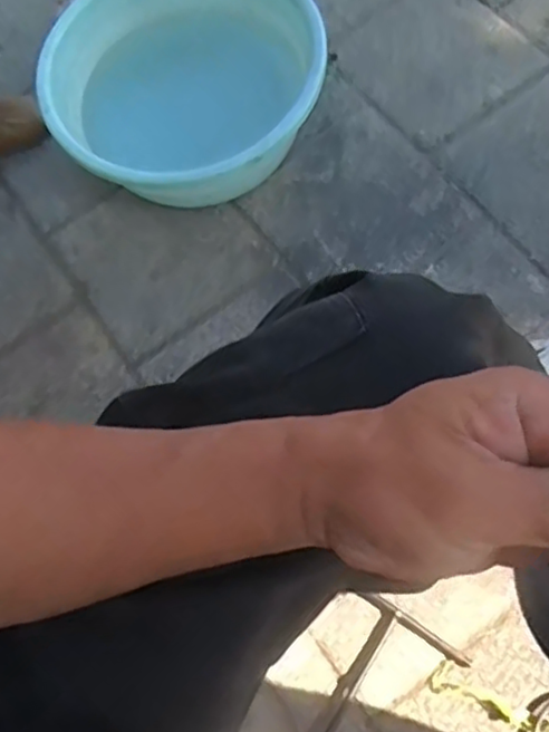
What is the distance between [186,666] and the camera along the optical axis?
367 millimetres

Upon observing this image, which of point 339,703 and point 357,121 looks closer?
point 339,703

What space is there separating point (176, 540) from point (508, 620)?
56.2cm

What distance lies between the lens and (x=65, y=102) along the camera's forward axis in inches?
34.52

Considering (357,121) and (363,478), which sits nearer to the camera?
(363,478)

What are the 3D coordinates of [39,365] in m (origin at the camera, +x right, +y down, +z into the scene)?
(-0.288, -0.001, 0.878)

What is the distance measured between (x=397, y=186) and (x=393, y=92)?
0.550 feet

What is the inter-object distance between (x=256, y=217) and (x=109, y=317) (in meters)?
0.227

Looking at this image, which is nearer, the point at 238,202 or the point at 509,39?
the point at 238,202

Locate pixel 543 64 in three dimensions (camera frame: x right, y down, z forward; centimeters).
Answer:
(38.4, -43.0, 101.4)

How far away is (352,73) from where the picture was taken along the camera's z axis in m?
1.011

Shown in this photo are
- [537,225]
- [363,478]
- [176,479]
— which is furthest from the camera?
[537,225]

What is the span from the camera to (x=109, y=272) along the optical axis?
91.0cm

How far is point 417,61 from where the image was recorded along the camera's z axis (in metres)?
1.029

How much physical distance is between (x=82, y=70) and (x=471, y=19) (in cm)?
58.1

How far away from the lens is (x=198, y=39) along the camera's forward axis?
94.3 cm

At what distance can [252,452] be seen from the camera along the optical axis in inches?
11.31

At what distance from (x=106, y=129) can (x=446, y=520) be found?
2.623ft

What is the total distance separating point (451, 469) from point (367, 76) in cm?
89.1

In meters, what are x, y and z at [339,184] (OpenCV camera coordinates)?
(0.086, -0.239, 0.941)

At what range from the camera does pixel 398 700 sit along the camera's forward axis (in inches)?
28.88

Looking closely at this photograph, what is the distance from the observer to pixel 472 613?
75.6 cm

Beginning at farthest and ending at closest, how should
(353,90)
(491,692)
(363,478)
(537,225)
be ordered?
(353,90) > (537,225) > (491,692) > (363,478)
